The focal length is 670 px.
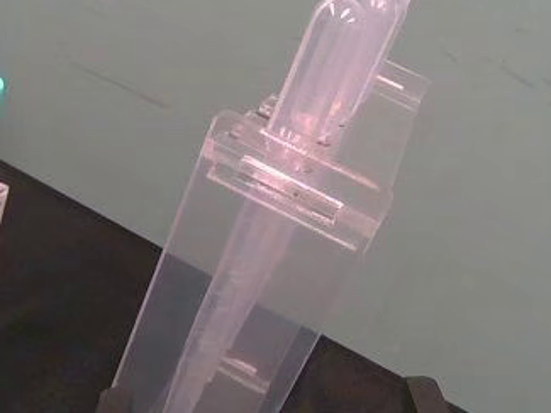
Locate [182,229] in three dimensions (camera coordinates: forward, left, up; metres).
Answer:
(0.169, 0.024, -0.006)

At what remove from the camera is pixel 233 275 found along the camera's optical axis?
171 millimetres

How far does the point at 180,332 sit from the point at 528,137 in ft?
1.64

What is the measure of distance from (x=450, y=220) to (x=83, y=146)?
407 millimetres

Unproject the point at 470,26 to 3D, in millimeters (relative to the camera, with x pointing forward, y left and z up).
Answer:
(582, -169, 157)

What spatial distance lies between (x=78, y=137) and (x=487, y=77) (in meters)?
0.44

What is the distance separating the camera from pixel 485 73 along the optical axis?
0.59 meters

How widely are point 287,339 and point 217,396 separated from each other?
0.03 metres

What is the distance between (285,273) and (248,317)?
0.058ft

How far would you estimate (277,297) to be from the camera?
0.565 feet

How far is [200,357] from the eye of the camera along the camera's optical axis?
18.6cm

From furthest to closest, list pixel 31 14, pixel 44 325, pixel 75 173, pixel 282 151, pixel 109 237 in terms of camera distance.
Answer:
pixel 75 173, pixel 31 14, pixel 109 237, pixel 44 325, pixel 282 151

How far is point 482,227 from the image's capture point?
2.135 feet

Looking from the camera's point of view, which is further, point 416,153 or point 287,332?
point 416,153

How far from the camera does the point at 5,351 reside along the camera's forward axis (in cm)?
31.7

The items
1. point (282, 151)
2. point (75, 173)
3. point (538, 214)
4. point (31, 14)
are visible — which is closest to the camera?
point (282, 151)

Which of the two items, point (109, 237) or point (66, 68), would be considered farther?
point (66, 68)

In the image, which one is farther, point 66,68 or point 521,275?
point 66,68

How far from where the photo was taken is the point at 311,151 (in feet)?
0.55

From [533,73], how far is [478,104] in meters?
0.05

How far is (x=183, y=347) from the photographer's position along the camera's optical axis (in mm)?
185

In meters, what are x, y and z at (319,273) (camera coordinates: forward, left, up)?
(0.167, -0.011, -0.016)

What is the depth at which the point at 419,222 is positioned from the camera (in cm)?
66.8
